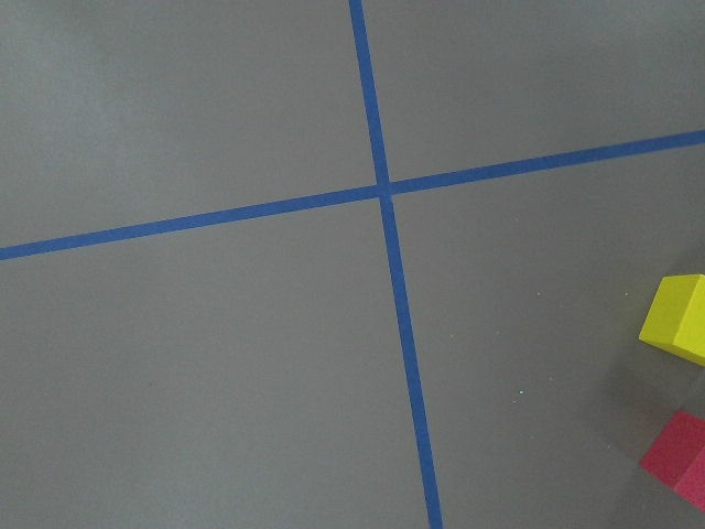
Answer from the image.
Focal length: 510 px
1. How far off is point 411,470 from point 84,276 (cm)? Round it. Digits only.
29
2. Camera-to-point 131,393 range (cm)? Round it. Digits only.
40
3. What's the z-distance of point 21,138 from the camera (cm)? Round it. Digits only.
41
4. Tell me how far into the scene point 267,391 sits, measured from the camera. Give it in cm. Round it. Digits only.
39
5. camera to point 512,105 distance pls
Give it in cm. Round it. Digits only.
38
